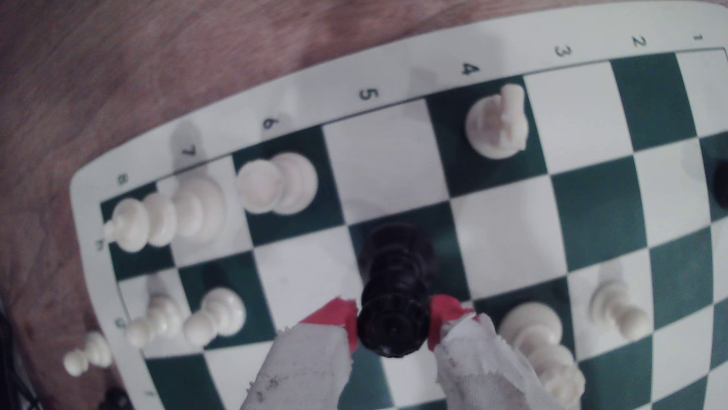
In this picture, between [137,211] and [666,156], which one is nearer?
[137,211]

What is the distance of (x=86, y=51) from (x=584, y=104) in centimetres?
22.7

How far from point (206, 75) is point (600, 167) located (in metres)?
0.156

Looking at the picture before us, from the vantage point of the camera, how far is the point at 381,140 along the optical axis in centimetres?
16.3

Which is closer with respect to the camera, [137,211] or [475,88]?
[137,211]

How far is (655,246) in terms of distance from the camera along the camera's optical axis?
0.156m

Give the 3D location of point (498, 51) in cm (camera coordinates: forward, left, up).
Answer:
(15.6, -4.2, 5.9)

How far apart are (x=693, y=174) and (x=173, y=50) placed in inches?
8.81

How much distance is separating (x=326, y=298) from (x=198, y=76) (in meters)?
0.102

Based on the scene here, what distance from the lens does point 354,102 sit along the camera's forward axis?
0.163m

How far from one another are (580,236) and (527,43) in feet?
0.242

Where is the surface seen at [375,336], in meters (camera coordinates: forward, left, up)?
(0.110, 0.002, -0.029)

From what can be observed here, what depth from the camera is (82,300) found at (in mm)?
184

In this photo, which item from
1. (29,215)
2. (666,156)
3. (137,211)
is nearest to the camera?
(137,211)

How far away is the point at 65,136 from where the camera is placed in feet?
0.581

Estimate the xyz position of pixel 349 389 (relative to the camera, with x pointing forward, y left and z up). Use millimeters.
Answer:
(173, 13, -69)

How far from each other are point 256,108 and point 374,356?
104mm

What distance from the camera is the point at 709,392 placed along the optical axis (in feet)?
0.519

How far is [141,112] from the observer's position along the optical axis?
6.76 inches

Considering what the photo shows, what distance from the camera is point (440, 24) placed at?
158mm

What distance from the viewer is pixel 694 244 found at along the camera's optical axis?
0.154 meters

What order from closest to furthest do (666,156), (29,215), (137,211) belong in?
(137,211) → (666,156) → (29,215)
